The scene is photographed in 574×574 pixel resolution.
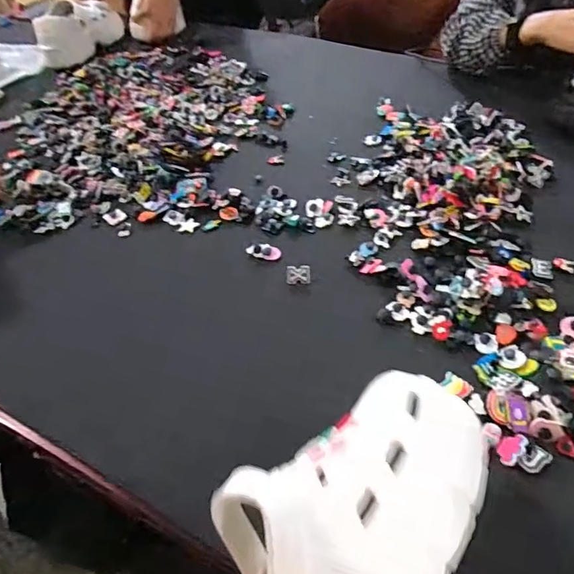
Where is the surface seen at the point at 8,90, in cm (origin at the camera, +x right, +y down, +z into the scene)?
(-59.0, -41.9, 104.7)

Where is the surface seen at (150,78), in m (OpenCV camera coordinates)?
(-0.284, -0.435, 1.011)

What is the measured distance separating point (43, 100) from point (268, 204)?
1.870ft

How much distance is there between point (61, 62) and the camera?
1098mm

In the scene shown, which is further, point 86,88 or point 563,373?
point 86,88

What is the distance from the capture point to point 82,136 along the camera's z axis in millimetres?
853

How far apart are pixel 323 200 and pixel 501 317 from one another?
0.295 m

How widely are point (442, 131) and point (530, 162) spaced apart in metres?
0.141

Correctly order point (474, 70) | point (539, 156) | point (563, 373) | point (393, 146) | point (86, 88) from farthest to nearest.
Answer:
point (86, 88) > point (474, 70) > point (393, 146) > point (539, 156) > point (563, 373)

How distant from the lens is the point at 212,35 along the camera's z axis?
112.7 centimetres

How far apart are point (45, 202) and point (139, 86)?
1.247 feet

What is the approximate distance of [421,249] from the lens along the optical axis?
59.0 cm

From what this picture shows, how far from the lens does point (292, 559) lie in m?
0.256

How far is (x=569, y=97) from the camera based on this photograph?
71.6 centimetres

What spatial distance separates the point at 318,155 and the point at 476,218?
0.286 metres

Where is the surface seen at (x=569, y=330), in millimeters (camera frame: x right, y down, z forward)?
(292, 44, 483)

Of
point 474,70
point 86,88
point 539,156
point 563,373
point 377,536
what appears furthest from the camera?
point 86,88

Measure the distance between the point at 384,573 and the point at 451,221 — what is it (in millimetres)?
445

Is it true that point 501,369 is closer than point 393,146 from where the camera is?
Yes

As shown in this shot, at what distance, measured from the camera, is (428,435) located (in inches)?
11.60

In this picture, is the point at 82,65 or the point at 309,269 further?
the point at 82,65

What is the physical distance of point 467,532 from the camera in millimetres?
281

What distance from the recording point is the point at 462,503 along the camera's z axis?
11.19 inches
